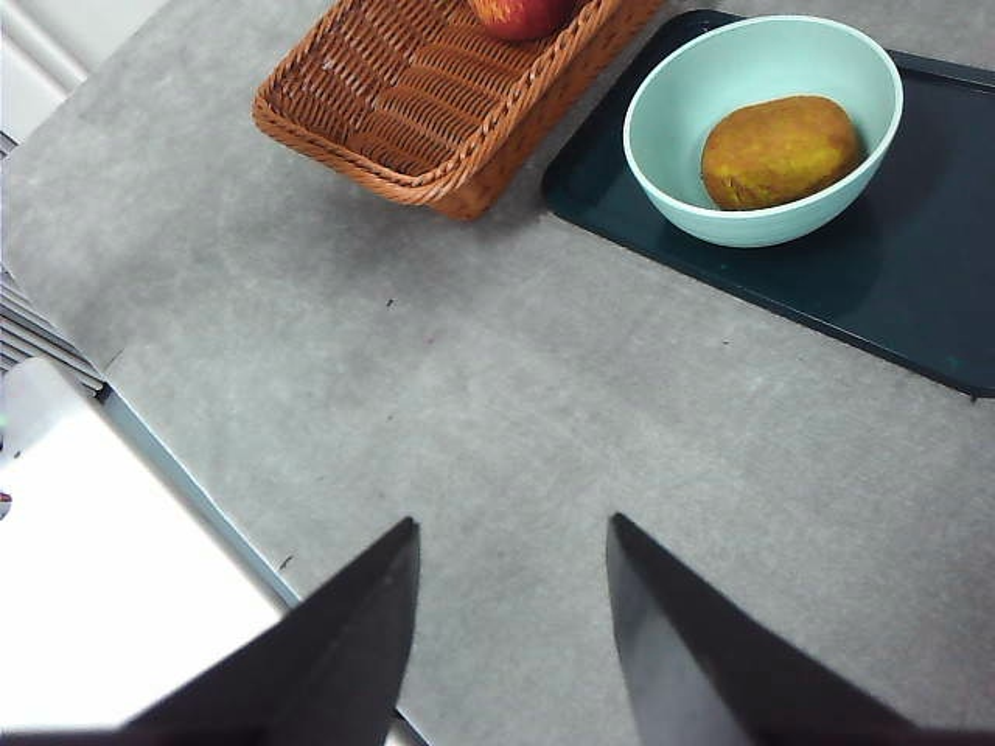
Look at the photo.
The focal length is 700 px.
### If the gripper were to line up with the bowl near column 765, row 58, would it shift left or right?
I'd say right.

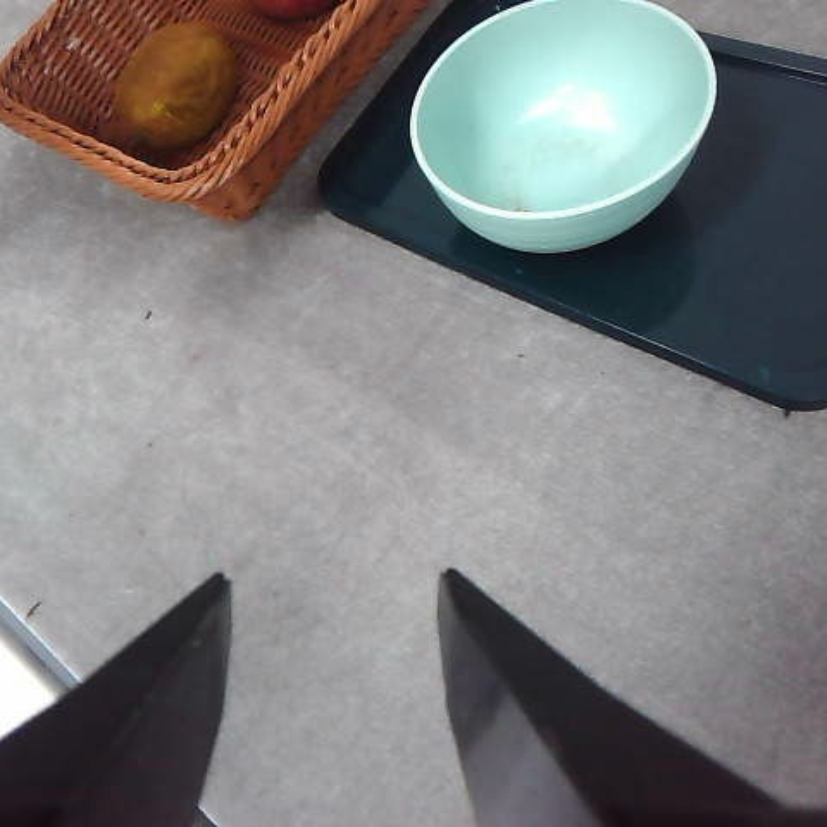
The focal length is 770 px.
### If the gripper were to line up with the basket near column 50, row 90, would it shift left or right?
I'd say left.

